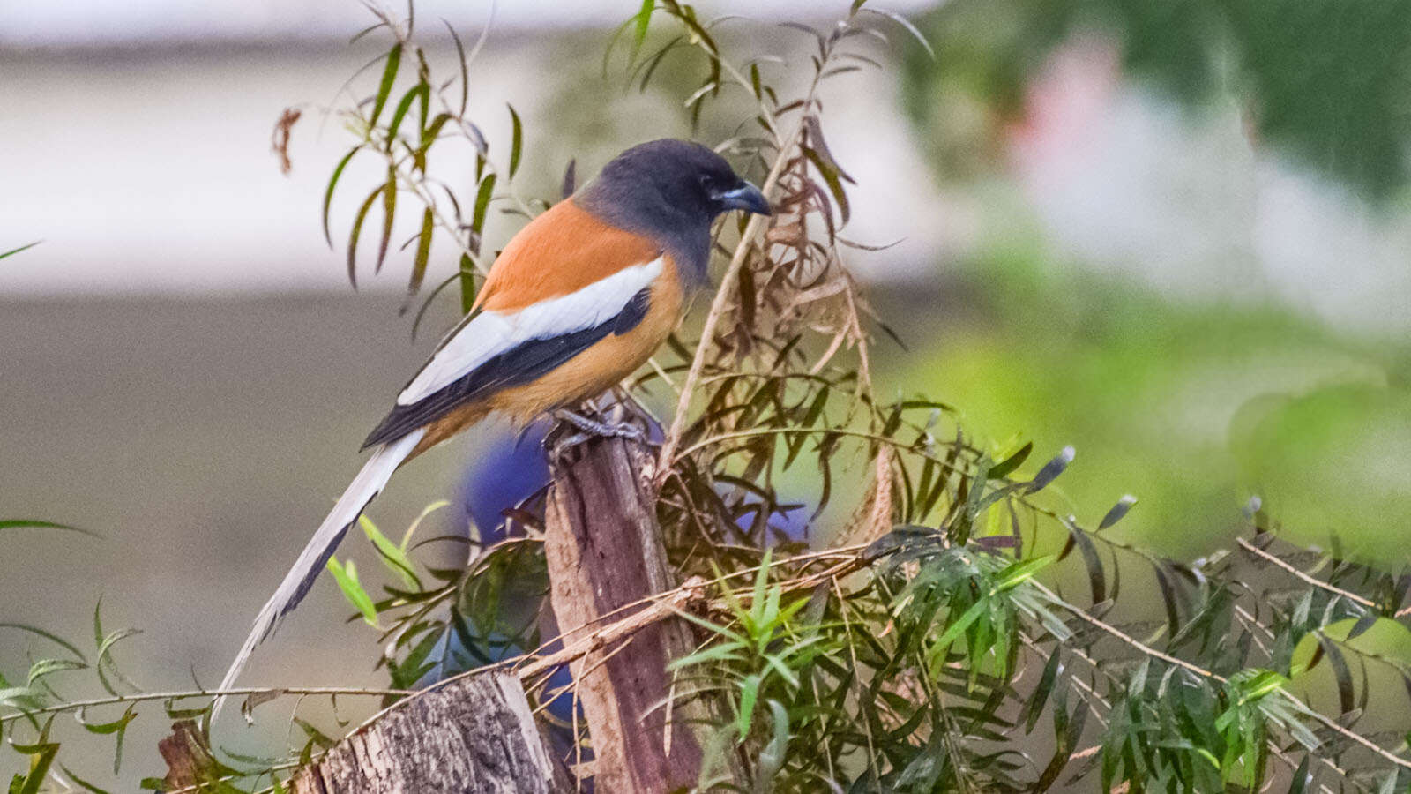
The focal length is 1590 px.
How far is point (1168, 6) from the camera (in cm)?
112.9
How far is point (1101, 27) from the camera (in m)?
1.18
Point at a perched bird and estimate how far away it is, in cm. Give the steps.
Location: (547, 322)
Opposite edges: (220, 683), (720, 157)
Apparent span = sqrt((720 - 220)^2 + (683 - 157)^2) = 726 px
True span ≈ 40.0 cm
Distance = focal length * true span / apparent span = 1590 * 40.0 / 726 = 87.6 cm
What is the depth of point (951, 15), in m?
1.30
